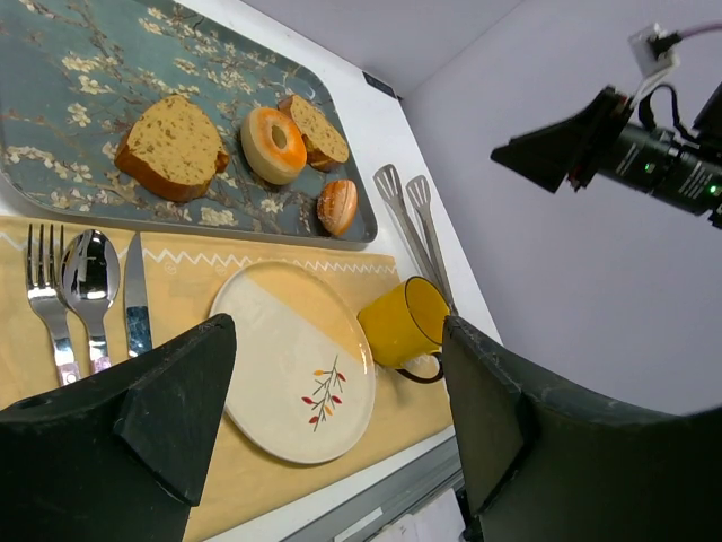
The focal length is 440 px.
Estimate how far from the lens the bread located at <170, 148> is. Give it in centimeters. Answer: 41.3
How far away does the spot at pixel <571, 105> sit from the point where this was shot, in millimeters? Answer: 810
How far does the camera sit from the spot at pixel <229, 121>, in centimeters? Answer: 52.3
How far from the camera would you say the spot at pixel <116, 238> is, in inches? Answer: 14.4
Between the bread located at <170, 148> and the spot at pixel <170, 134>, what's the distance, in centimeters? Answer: 1.6
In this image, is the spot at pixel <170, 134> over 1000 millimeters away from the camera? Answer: no
